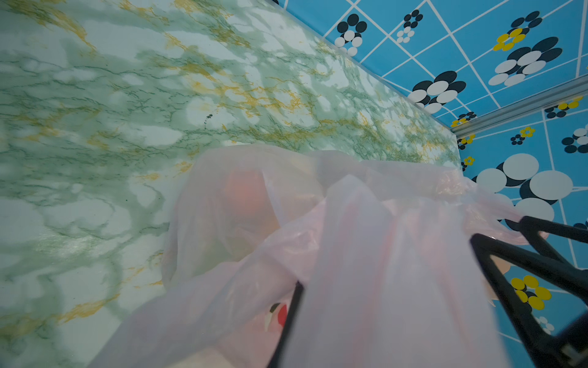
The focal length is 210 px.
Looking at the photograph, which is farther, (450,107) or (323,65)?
(450,107)

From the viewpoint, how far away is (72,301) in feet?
0.57

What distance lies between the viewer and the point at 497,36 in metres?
0.46

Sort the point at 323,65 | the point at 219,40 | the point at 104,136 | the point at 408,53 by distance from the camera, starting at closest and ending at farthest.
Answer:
the point at 104,136 < the point at 219,40 < the point at 323,65 < the point at 408,53

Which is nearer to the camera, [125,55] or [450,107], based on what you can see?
[125,55]

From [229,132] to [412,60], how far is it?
0.50 meters

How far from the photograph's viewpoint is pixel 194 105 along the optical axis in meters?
0.27

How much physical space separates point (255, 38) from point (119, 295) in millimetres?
361

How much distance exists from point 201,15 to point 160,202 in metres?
0.26

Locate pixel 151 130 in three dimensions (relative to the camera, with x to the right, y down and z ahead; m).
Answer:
(-0.178, -0.043, 0.233)

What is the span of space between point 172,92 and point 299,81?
20.7 cm

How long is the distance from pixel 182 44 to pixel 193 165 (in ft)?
0.51

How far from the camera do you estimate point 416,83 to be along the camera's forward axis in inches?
23.61

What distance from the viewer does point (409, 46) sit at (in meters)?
0.50

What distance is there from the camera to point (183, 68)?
269 millimetres

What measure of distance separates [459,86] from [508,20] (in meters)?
0.18

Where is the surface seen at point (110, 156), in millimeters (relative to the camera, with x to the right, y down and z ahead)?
(-201, -14, 209)

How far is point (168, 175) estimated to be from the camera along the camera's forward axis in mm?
232

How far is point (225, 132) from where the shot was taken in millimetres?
280

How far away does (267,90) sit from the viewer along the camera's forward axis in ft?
1.09

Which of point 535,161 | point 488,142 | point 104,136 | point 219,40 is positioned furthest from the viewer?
point 488,142

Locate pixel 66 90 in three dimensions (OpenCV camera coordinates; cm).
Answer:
(-23.7, -7.3, 20.2)
